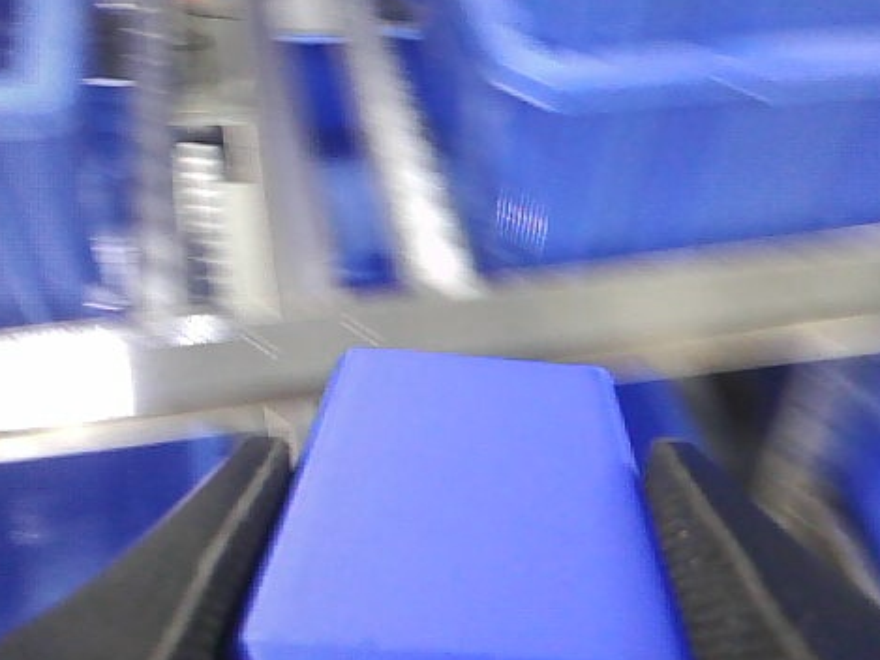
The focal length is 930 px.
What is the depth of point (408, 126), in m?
0.767
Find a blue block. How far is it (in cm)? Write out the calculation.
Location: (462, 597)
Opposite edges: (271, 554), (653, 554)
Size in pixels = 653 - 271 = 382 px
Physical size ≈ 4.0 cm
Distance from the camera = focal length × physical size / size in pixels = 930 × 4.0 / 382 = 9.7 cm
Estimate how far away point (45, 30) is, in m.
0.468
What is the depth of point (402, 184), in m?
0.711
